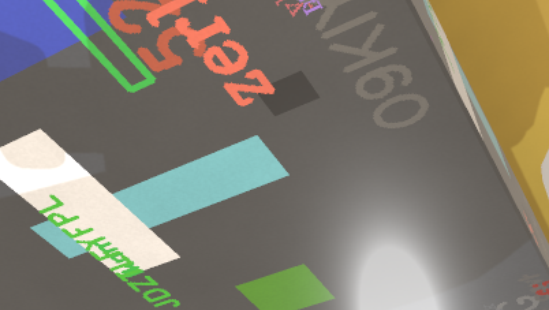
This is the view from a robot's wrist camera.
Can you tell me whether the spot at pixel (226, 246) or the box @ (94, 92) is closer to the camera?
The box @ (94, 92).

Camera-wise, the spot at pixel (52, 283) or the spot at pixel (156, 78), which is closer?
The spot at pixel (156, 78).

Next, the distance between the spot at pixel (542, 219) and the spot at pixel (347, 97).
About 11.6cm.

How far into the scene is the spot at pixel (86, 36), counting from the camera?
About 12.9cm.

what depth is the spot at pixel (347, 97) at
About 14.3cm.

What's the range from the camera to the spot at pixel (542, 219)?
About 23.2cm.

The spot at pixel (253, 253) — depth?
About 17.9cm.

